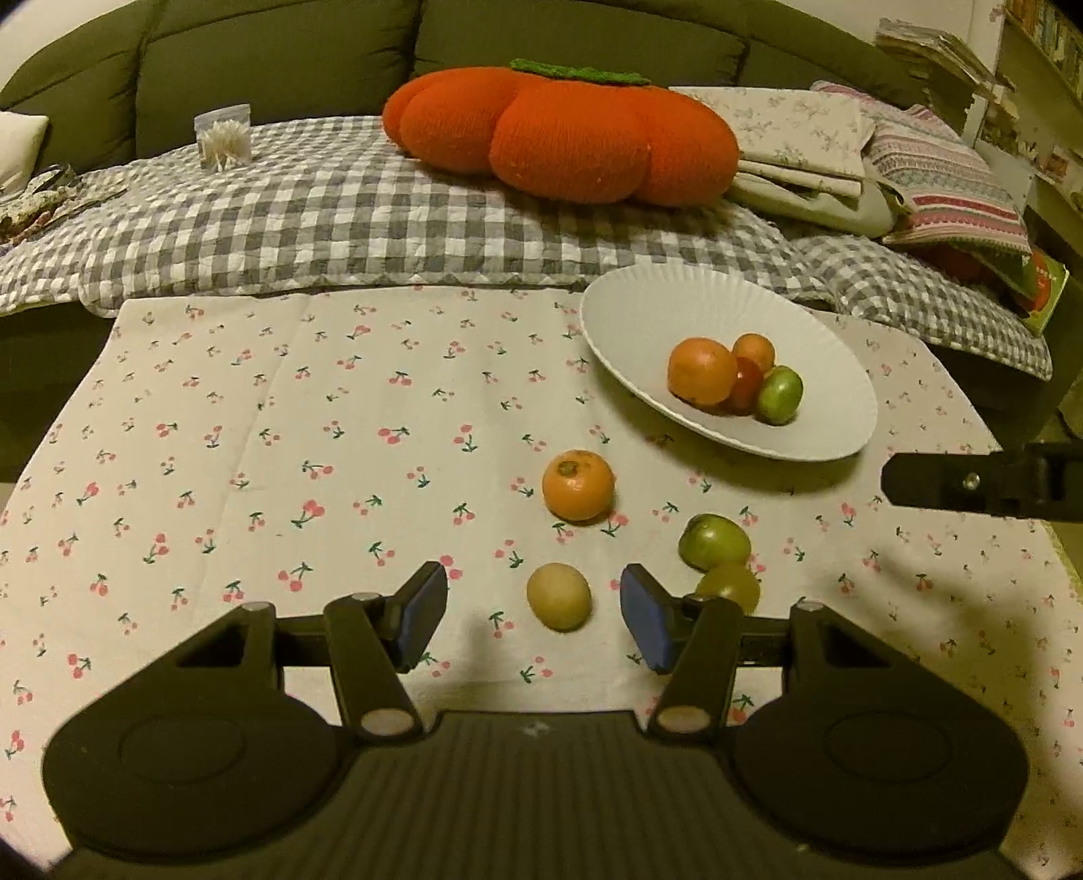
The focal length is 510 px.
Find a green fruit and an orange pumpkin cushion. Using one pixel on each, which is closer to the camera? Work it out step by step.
Green fruit: at (712, 539), depth ≈ 22.2 cm
Orange pumpkin cushion: at (577, 141), depth ≈ 33.6 cm
Comparison: 22.2 < 33.6
Closer to the camera: green fruit
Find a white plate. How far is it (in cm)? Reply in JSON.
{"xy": [637, 313], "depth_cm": 34.6}
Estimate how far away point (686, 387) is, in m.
0.279
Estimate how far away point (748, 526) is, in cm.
25.5
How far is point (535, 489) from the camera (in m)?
0.256
